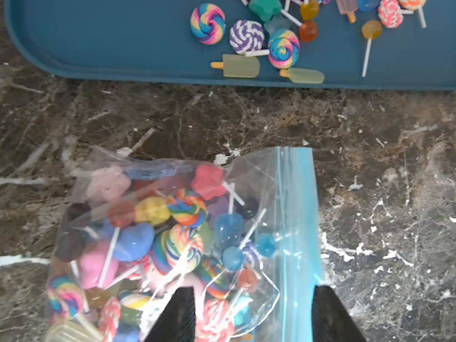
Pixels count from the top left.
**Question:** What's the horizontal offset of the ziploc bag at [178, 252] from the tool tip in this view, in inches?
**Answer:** Left 1.7 in.

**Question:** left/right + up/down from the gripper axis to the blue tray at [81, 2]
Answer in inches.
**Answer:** Left 4.2 in / up 2.8 in.

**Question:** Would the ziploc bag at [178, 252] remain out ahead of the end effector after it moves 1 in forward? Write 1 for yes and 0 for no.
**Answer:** 1

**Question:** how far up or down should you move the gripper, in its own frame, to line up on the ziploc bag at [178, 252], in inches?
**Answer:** Down 2.0 in.

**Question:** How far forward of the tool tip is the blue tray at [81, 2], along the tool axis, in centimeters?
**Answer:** 14.1 cm.

